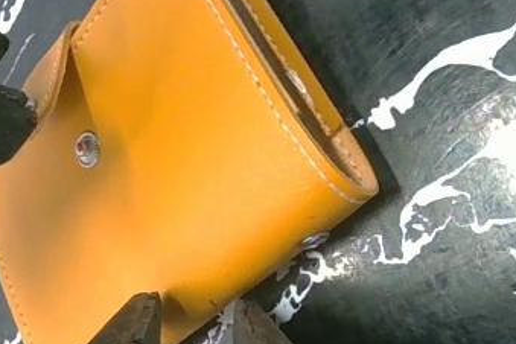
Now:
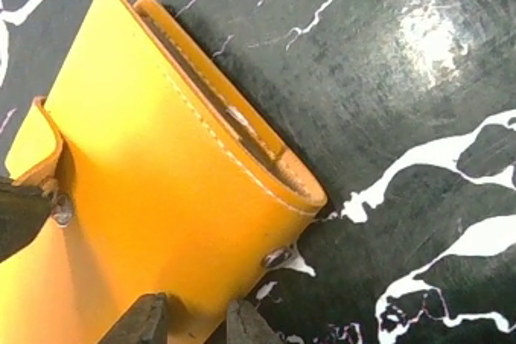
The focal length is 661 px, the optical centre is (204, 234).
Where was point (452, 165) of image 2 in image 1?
[488, 63]
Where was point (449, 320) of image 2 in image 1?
[478, 226]
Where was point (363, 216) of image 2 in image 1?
[391, 123]
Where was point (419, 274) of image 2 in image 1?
[448, 180]
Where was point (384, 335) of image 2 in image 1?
[408, 246]
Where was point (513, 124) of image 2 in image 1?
out of view
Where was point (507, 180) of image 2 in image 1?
out of view
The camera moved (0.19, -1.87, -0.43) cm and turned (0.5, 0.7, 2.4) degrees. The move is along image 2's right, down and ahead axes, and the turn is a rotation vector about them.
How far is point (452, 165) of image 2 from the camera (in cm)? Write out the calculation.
Same point in image 1: (488, 63)
Lens distortion: small
Without the rotation = (488, 63) rotated by (-0.5, -0.7, -2.4) degrees = (471, 59)
Parallax in y = 59 - 165 = -106 px
Pixels from centre = 59 - 234 = -175 px
Depth = (focal length * move down - pixels from centre * move ahead) / parallax = (661 * (-1.87) - (-175) * (-0.43)) / (-106) = (-1236.07 - 75.25) / (-106) = -1311.32 / (-106) = 12.4 cm
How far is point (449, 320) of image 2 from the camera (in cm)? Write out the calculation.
Same point in image 1: (478, 226)
Lens distortion: small
Without the rotation = (478, 226) rotated by (-0.5, -0.7, -2.4) degrees = (468, 221)
Parallax in y = 221 - 320 = -99 px
Pixels from centre = 221 - 234 = -13 px
Depth = (focal length * move down - pixels from centre * move ahead) / parallax = (661 * (-1.87) - (-13) * (-0.43)) / (-99) = (-1236.07 - 5.59) / (-99) = -1241.66 / (-99) = 12.5 cm
